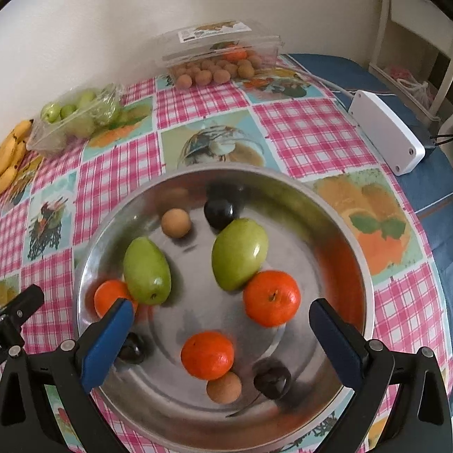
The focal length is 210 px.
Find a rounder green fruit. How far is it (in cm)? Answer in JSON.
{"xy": [239, 252], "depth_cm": 14.4}
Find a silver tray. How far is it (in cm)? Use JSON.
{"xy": [167, 405], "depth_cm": 13.5}
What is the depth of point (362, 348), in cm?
6.0
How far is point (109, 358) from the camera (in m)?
0.074
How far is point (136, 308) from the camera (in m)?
0.160
